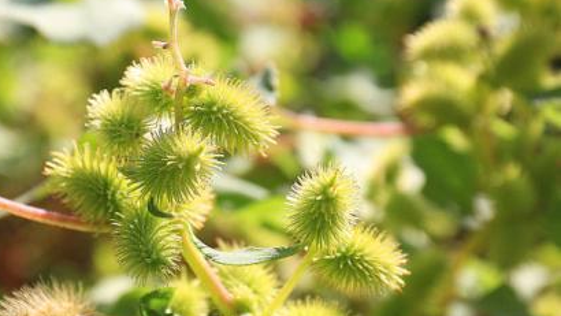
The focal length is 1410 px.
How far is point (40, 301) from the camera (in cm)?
35.3
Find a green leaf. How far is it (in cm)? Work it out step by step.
Location: (245, 253)
Endpoints: (200, 252), (298, 251)
Size in pixels = √((298 − 200)² + (252 − 251)²) = 98 px
Actual size ≈ 2.4 cm
Distance from the camera = focal length × actual size ÷ size in pixels = 1410 × 2.4 ÷ 98 = 34.5 cm
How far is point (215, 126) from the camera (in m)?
0.34
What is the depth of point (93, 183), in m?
0.36
